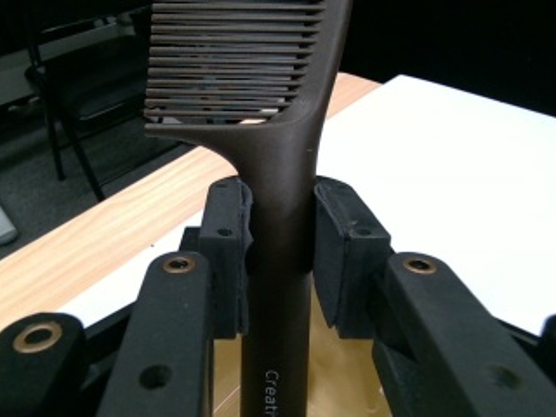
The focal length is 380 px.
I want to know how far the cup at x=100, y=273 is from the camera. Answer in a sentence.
I don't see the cup anywhere in the frame.
Find the comb and give the pixel.
x=278, y=174
